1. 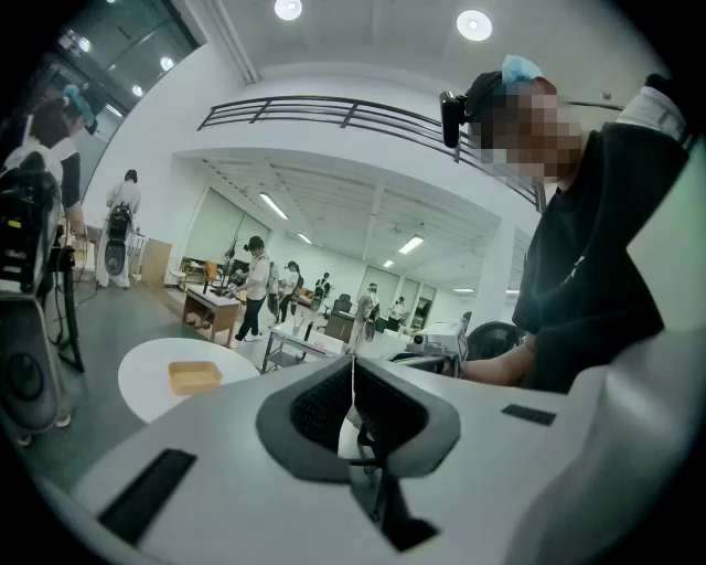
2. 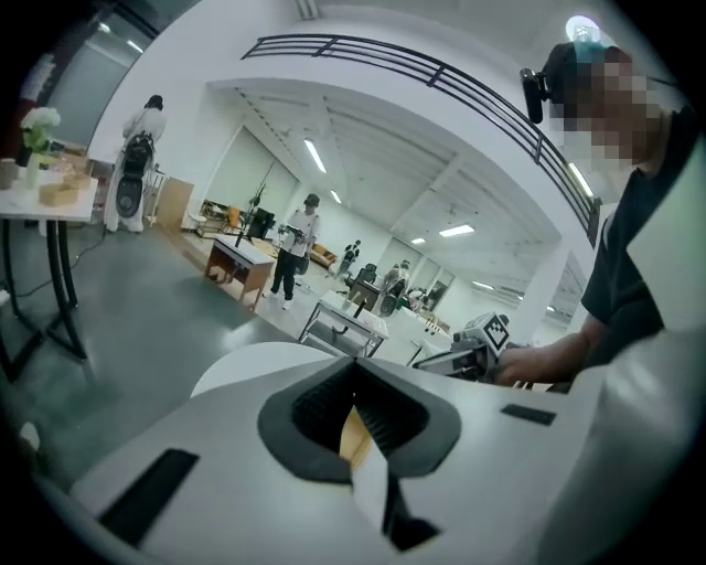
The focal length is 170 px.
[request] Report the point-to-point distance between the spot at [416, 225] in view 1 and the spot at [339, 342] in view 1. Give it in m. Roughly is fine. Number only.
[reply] 2.6
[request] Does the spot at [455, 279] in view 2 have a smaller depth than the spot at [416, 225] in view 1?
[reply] no
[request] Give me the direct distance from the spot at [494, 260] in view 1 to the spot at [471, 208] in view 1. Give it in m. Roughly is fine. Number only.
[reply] 0.7
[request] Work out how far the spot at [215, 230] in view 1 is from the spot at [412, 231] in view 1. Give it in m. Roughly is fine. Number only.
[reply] 5.1
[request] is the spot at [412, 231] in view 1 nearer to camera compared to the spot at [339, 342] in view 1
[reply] no
